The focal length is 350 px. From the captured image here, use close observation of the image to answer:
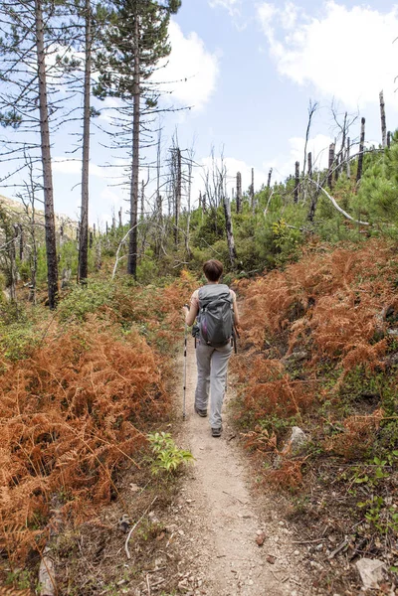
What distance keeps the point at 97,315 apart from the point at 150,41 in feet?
47.1

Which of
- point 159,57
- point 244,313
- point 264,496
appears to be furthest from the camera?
point 159,57

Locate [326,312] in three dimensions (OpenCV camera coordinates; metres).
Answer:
(2.10, 0.24, 5.77)

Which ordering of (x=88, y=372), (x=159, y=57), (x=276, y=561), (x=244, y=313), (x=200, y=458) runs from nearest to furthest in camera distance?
(x=276, y=561)
(x=200, y=458)
(x=88, y=372)
(x=244, y=313)
(x=159, y=57)

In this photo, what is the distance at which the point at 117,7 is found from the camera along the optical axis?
15516 mm

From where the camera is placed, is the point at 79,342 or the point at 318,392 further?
the point at 79,342

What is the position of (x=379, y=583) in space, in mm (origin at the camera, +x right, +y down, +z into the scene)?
(1332, 2109, 2592)

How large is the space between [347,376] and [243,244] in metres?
11.1

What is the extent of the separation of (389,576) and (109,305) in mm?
8202

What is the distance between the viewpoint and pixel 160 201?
2250 centimetres

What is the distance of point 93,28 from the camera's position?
14.5m

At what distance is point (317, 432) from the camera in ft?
13.7

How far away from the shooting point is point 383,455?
3.52 meters

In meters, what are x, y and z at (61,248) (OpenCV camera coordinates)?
(-9.41, -3.36, 24.00)

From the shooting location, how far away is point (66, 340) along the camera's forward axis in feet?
20.0

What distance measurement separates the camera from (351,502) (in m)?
3.29

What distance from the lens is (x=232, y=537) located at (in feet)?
10.9

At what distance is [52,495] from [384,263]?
20.4 ft

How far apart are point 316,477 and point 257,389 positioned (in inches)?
65.3

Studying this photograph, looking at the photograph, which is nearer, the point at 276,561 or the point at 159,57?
the point at 276,561

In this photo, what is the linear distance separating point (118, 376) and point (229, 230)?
34.4 feet

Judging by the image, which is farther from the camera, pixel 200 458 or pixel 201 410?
pixel 201 410

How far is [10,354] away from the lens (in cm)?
575
